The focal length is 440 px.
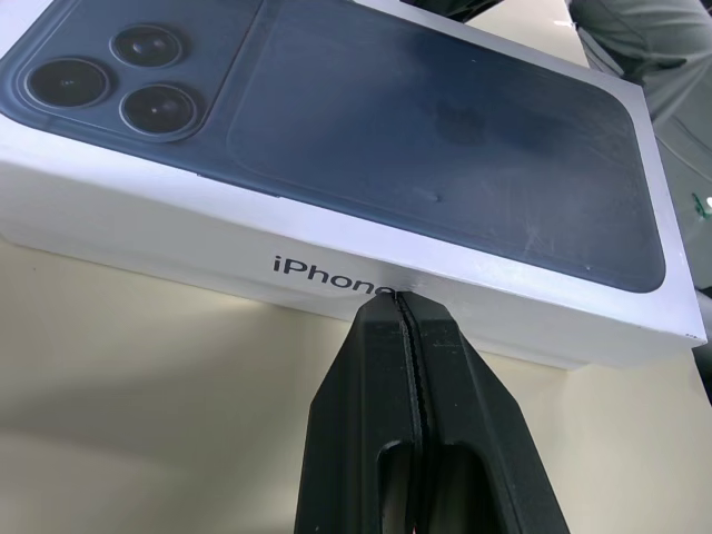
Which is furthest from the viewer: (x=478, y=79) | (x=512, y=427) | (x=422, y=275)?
(x=478, y=79)

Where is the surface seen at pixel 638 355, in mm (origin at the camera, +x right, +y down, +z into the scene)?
(74, 23, 114)

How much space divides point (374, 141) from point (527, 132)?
4.7cm

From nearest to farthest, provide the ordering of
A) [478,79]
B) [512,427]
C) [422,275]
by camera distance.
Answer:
1. [512,427]
2. [422,275]
3. [478,79]

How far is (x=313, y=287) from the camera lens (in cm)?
10.3

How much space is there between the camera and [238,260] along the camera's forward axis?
0.098m

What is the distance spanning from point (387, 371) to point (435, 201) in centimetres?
4.9

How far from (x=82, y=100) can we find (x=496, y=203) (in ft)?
0.308

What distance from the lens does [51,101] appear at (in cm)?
8.8

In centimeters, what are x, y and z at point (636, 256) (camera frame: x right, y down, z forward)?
(7.0, -0.3, 10.9)

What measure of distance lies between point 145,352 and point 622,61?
111.4 cm

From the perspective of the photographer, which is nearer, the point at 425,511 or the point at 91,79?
the point at 425,511

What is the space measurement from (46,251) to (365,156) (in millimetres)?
85

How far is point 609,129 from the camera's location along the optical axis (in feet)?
0.439

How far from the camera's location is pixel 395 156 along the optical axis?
0.105 metres

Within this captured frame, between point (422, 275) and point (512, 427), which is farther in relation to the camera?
point (422, 275)

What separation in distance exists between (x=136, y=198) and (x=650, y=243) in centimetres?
12.3

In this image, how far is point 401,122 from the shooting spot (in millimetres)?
110

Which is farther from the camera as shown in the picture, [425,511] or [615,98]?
[615,98]

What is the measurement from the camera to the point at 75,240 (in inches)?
4.01

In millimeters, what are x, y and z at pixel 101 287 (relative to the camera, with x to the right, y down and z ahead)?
(-65, 5, 110)

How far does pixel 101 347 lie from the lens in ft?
0.340

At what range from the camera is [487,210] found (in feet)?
0.340
